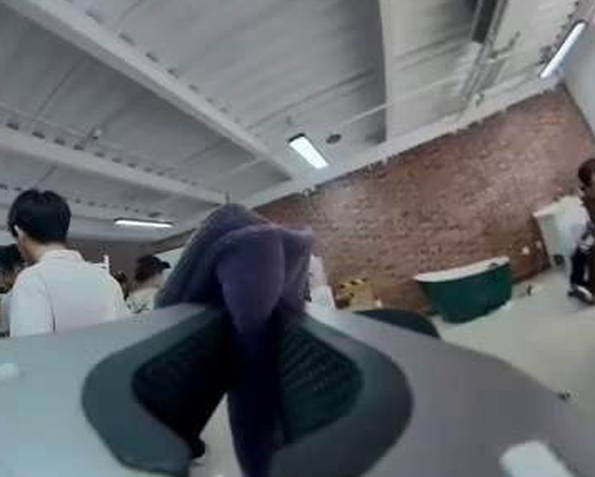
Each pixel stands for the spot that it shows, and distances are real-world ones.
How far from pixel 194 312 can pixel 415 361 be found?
7.1 cm

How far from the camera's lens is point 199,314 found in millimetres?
88

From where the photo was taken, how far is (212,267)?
9.6 cm

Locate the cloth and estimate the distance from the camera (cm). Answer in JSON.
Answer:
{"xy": [244, 269], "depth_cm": 9.4}

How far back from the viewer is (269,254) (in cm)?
9.7

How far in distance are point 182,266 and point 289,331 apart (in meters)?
0.048

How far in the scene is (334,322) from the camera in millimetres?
88

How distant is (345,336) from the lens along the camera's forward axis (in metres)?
0.078

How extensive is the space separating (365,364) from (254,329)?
4.7 centimetres

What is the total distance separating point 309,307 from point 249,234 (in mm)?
37

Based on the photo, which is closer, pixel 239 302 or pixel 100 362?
pixel 100 362

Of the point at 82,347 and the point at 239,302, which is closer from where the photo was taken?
the point at 82,347

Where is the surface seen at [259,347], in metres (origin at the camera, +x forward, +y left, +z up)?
(0.100, 0.014, -0.044)

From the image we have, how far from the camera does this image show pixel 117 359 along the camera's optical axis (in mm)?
55

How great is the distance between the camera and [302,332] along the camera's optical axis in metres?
0.086

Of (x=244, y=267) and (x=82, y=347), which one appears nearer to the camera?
(x=82, y=347)

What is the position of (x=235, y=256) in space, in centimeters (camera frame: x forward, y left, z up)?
(9.4, 2.3, -0.7)

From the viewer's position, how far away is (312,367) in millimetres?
84
